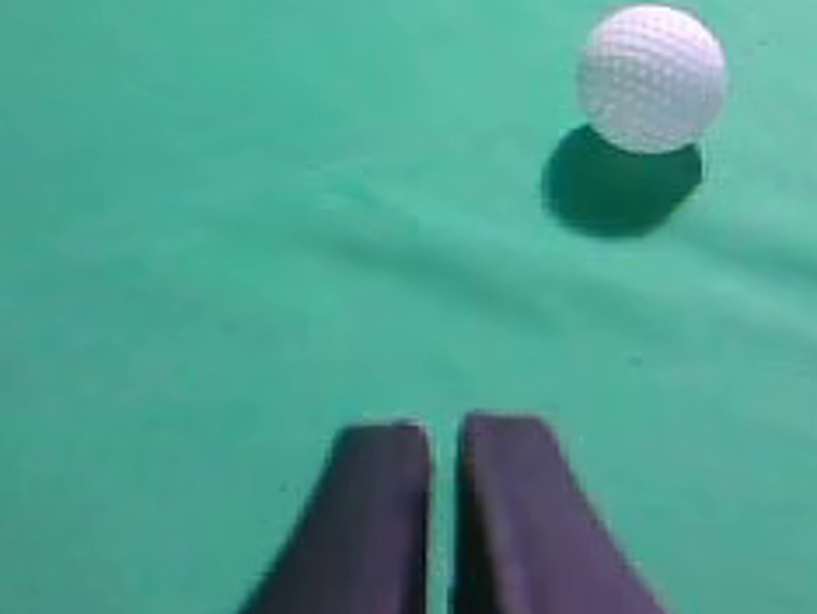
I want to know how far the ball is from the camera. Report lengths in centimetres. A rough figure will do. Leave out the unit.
45
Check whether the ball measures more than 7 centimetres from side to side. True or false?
false
